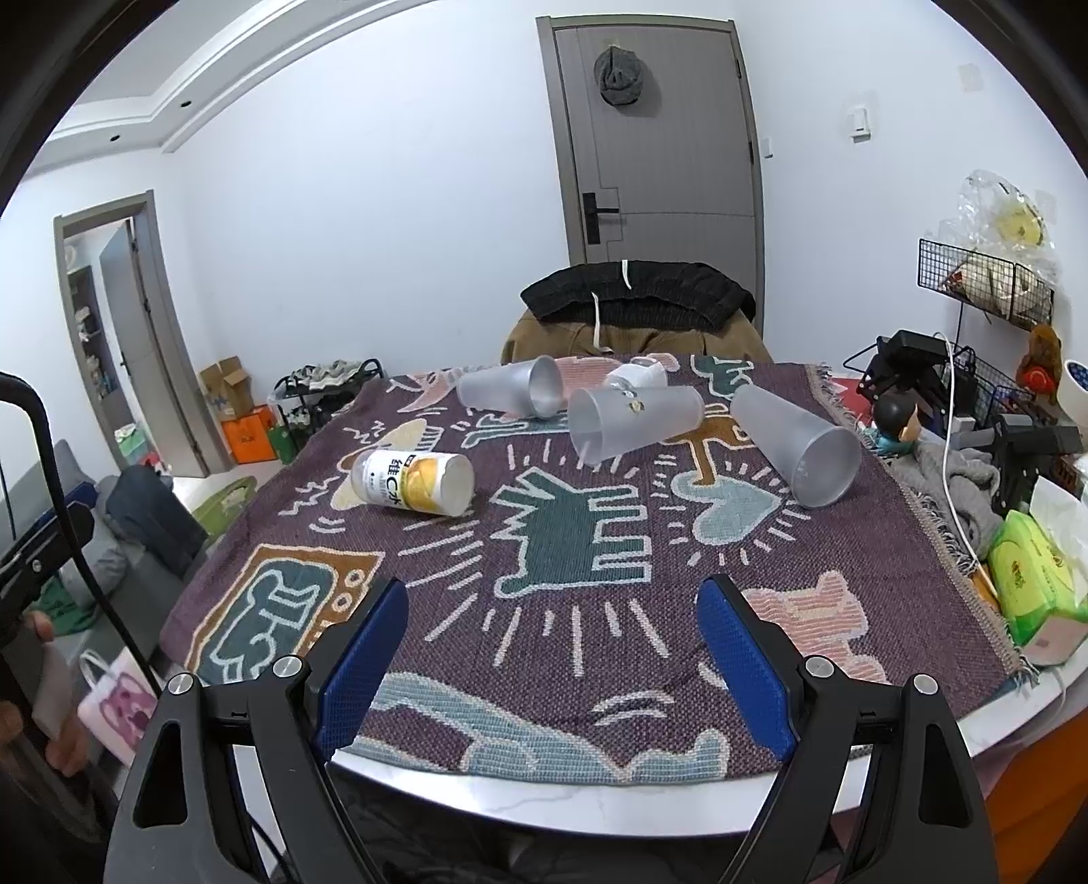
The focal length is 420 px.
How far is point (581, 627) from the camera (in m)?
0.29
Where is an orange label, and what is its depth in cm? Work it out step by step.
Location: (415, 481)
Opposite edges: (401, 508), (408, 452)
Size in pixels = √((408 − 401)² + (508 − 452)²) = 56 px
Real size ≈ 5.6 cm
Distance = focal length × real size / size in pixels = 420 × 5.6 / 56 = 42.0 cm
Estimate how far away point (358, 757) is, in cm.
21.1
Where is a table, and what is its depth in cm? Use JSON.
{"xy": [576, 795], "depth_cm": 18.8}
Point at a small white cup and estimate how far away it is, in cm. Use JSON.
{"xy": [638, 375], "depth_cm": 52.6}
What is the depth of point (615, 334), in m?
0.84
